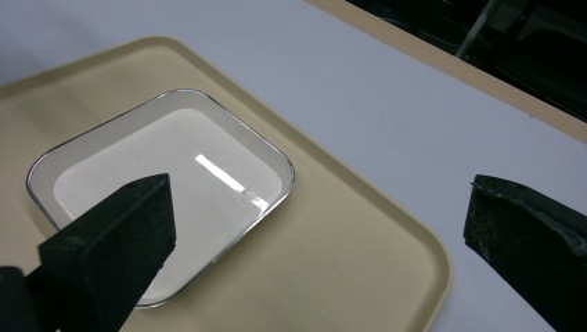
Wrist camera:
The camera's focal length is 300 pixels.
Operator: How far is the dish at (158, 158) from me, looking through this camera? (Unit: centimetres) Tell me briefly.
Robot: Relative to the camera, the dish at (158, 158) sits at a depth of 25 cm.
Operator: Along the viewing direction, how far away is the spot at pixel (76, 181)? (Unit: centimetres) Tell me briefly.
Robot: The distance from the camera to the spot at pixel (76, 181) is 23 cm.
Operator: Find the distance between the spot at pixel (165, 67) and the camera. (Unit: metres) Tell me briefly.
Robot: Looking through the camera, the spot at pixel (165, 67) is about 0.32 m away.
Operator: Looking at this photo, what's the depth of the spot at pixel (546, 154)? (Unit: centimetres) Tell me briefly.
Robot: The distance from the camera to the spot at pixel (546, 154) is 32 cm.
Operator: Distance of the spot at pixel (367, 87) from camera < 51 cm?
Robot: yes
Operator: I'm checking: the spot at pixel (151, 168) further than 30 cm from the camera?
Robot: no
